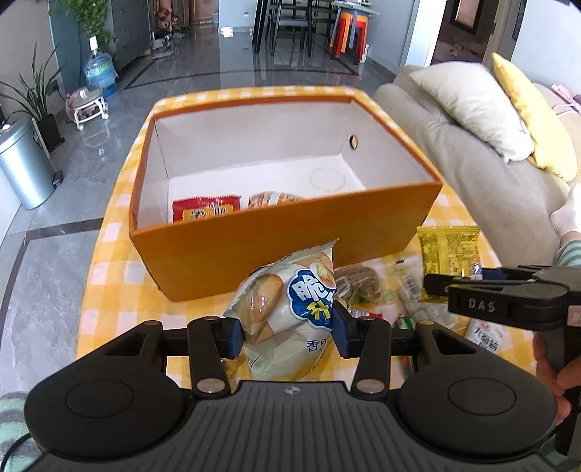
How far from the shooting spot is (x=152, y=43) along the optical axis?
2.46 meters

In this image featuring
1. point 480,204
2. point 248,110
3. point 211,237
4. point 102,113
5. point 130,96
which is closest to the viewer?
point 211,237

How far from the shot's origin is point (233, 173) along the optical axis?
0.39m

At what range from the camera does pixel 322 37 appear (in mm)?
3103

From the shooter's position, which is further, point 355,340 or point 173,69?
point 173,69

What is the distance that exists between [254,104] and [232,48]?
118.08 inches

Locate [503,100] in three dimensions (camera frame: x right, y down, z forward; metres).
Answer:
(0.644, -0.438, 0.553)

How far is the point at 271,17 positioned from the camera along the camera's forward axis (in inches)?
85.92

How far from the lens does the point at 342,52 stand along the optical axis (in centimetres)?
215.8

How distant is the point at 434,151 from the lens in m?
0.62

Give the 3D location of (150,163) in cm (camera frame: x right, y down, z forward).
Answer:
(-15.6, -8.8, 26.0)

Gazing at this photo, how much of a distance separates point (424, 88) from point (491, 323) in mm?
699

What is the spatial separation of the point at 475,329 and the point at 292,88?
670mm

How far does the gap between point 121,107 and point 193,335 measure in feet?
6.63

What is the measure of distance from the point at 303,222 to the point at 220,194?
187 mm

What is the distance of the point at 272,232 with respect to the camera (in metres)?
0.22

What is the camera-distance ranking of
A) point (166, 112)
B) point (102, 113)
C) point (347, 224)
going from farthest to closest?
1. point (102, 113)
2. point (166, 112)
3. point (347, 224)

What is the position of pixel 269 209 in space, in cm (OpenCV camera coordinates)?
(-1.6, -2.5, 19.5)

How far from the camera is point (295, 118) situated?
360 mm

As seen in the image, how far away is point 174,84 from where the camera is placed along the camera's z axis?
169.0 cm

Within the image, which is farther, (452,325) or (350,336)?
(452,325)

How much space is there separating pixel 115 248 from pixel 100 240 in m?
0.04
